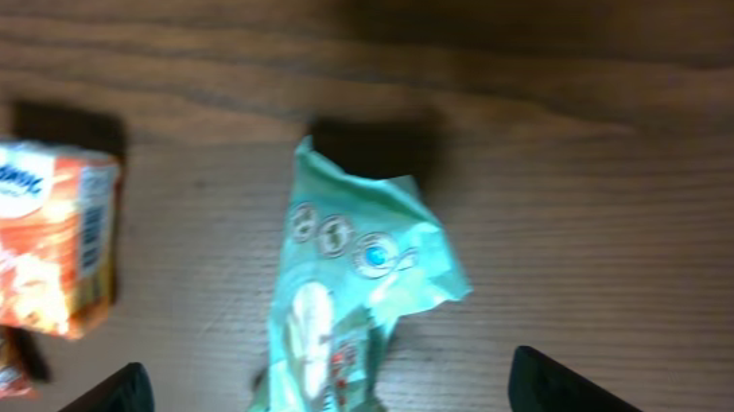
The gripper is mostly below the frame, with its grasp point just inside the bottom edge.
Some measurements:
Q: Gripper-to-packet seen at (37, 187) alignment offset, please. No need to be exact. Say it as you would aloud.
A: Left one hundred three millimetres and up twenty-one millimetres.
